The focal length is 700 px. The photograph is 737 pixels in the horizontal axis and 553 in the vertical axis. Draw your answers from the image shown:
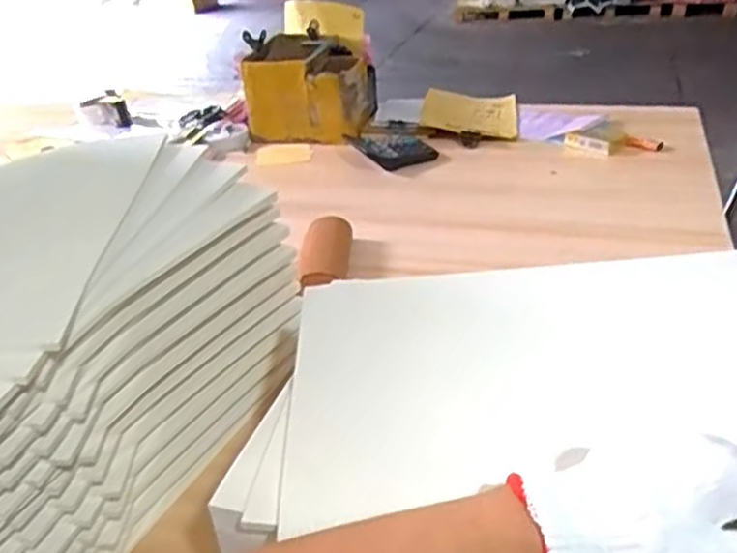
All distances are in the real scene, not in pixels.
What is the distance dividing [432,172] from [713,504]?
0.917 m

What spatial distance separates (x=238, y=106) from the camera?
149.5 centimetres

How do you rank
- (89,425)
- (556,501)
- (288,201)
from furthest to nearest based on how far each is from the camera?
(288,201)
(89,425)
(556,501)

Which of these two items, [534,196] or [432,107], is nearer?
[534,196]

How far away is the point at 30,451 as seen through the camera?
0.445 meters

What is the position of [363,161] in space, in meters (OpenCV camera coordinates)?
(-0.009, -0.202, 1.235)

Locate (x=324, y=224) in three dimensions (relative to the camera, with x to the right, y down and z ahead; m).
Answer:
(-0.061, -0.071, 0.968)

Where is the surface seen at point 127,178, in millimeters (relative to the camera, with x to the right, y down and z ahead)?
(-221, -90, 642)

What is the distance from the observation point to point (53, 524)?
0.488m

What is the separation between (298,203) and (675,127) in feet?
2.305

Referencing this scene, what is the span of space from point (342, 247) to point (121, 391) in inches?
18.62

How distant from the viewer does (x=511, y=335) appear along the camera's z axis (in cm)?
55.1

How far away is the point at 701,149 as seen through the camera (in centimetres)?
117.4

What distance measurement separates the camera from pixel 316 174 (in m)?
1.205

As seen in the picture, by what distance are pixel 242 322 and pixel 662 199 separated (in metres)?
0.693

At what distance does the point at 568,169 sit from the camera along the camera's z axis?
1.169m

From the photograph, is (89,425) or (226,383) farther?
(226,383)

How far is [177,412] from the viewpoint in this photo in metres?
0.599

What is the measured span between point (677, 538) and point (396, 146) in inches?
40.25

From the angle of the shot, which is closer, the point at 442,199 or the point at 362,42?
the point at 442,199

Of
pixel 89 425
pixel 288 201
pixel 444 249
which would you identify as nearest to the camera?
pixel 89 425

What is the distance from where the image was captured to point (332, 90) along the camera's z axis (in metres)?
1.314

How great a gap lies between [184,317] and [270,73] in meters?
0.842
